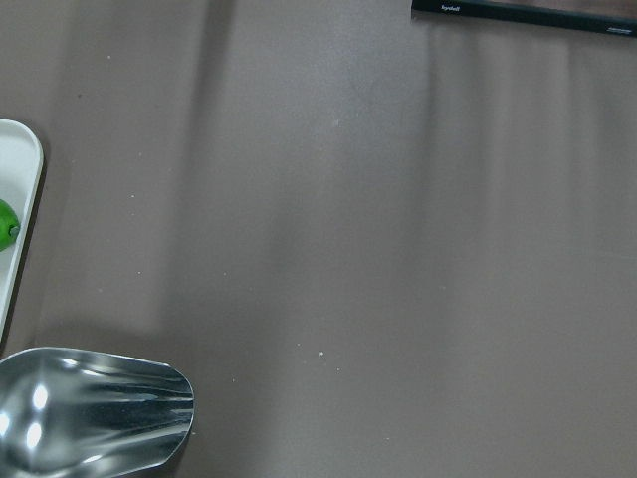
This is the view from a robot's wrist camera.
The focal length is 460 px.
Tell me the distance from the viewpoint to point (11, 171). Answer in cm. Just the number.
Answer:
38.7
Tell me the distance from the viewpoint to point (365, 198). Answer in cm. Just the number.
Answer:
38.0
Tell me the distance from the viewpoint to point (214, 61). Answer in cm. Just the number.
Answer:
40.3
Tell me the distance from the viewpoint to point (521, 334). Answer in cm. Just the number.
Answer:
36.0
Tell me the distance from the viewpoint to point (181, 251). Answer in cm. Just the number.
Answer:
37.6
